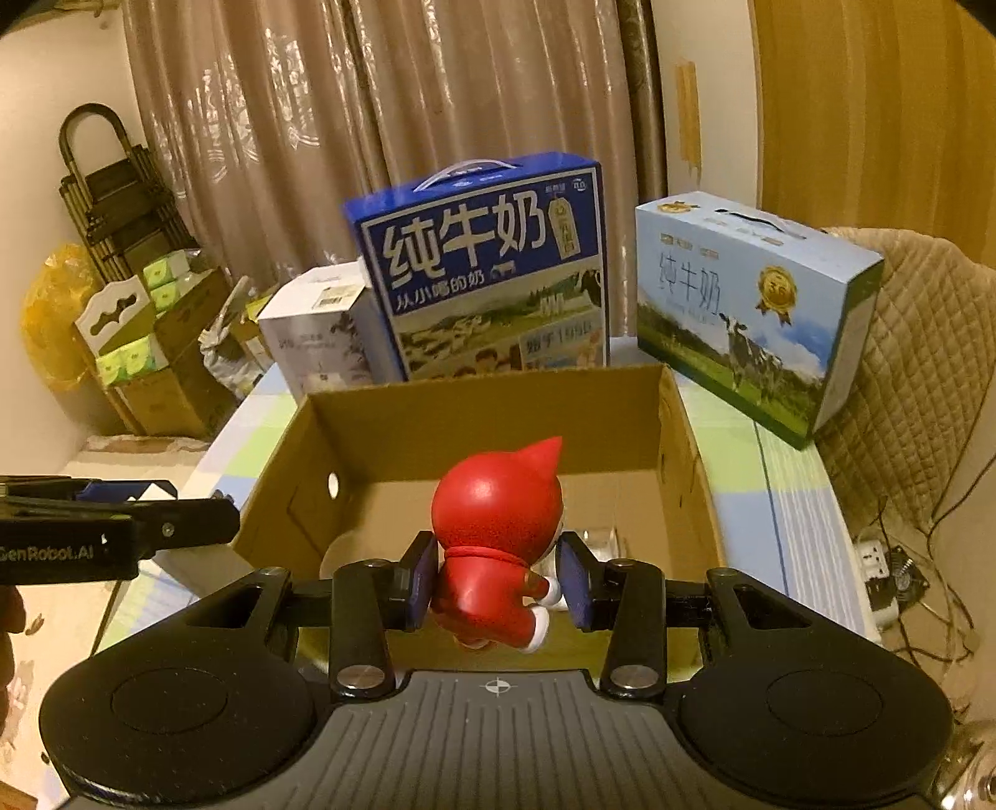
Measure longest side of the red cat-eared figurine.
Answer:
55 mm
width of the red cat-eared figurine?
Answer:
33 mm
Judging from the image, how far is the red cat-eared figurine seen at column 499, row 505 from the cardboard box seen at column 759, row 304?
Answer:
404 mm
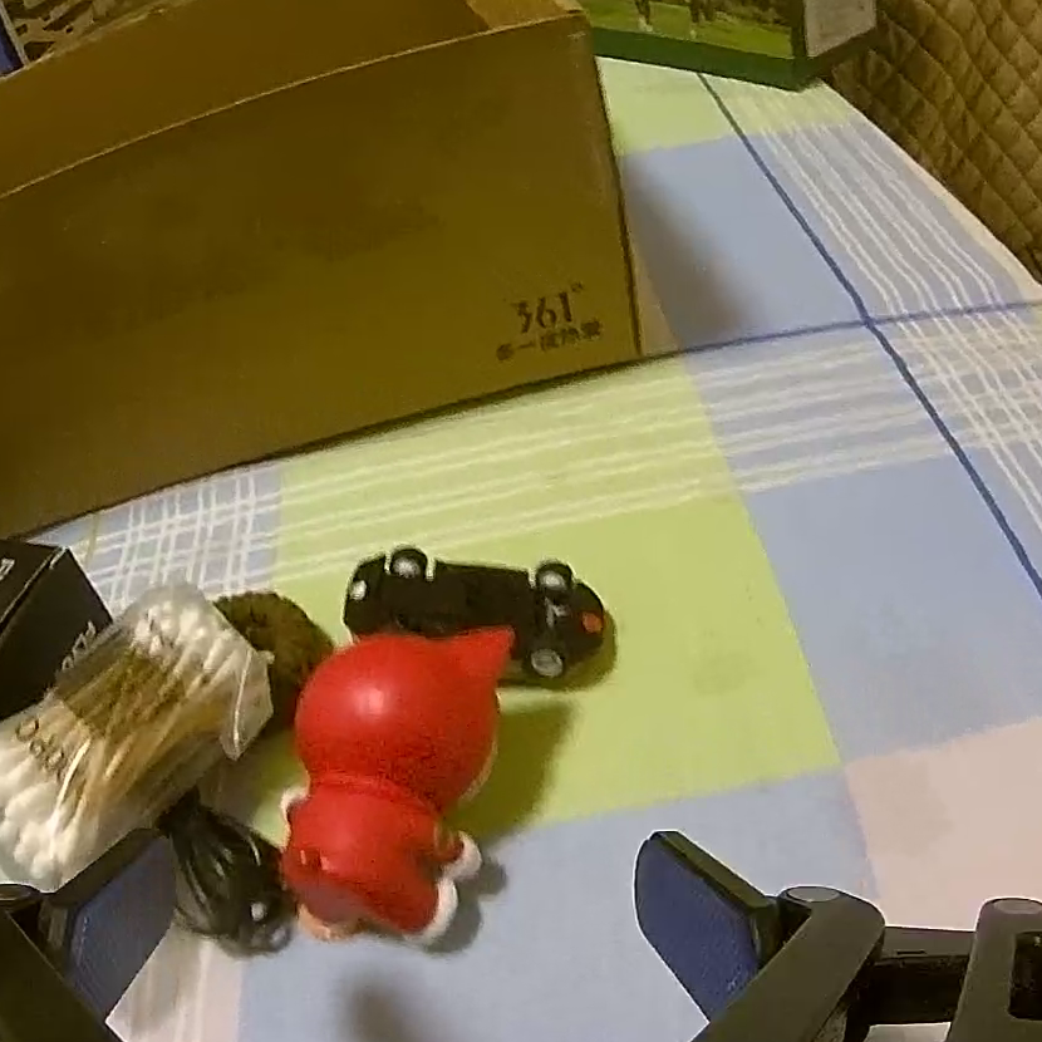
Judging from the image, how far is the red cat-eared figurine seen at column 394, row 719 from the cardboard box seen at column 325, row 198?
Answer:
157 mm
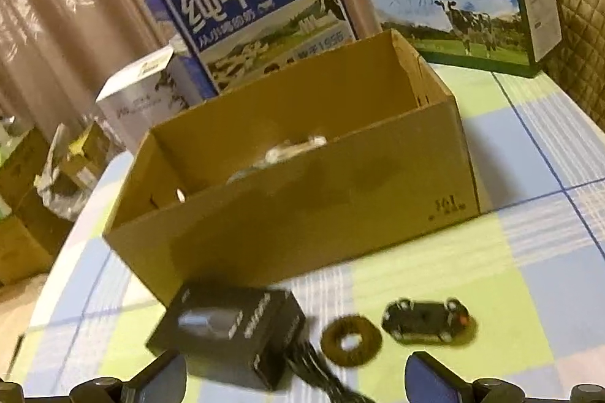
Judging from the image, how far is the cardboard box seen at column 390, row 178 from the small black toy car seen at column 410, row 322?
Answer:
121 mm
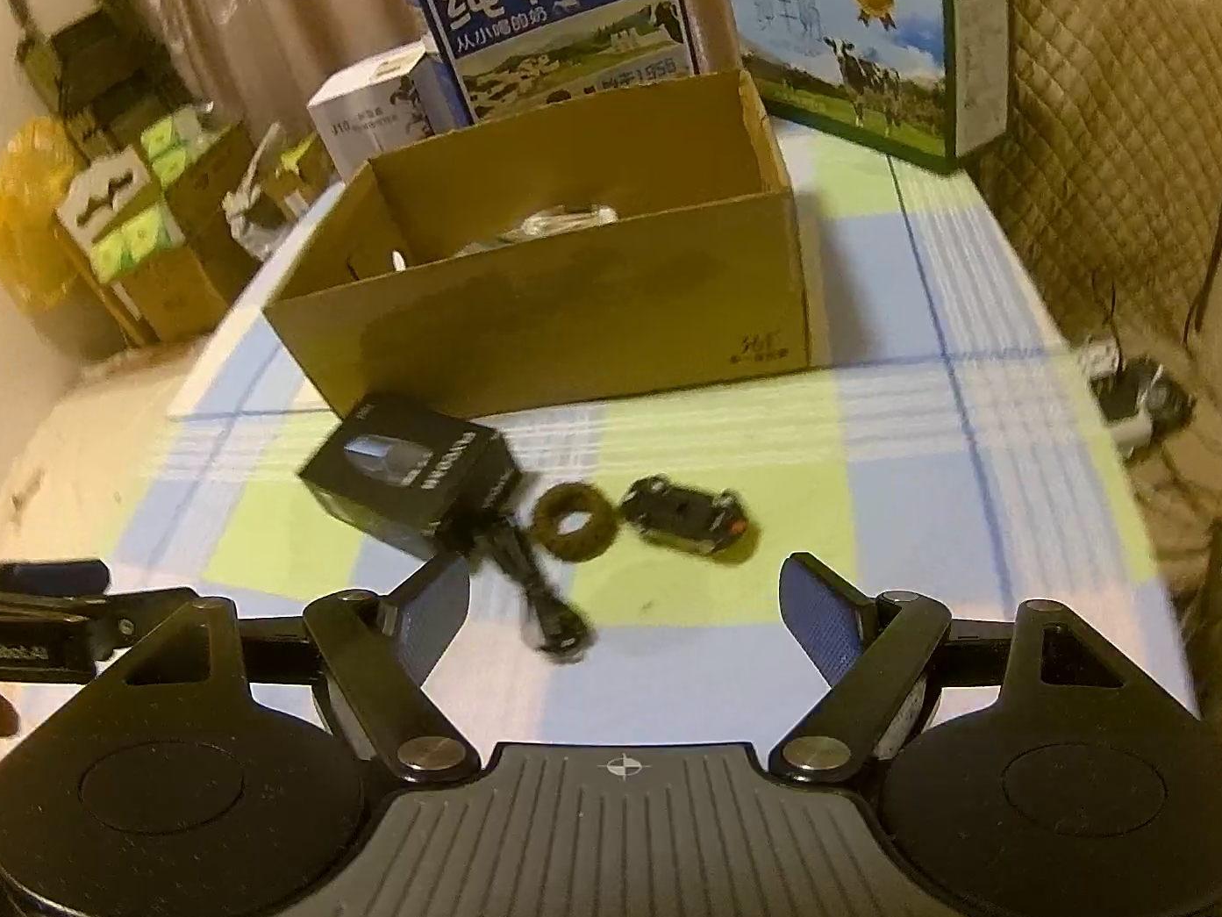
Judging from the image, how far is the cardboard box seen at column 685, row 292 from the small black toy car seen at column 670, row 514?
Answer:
123 mm
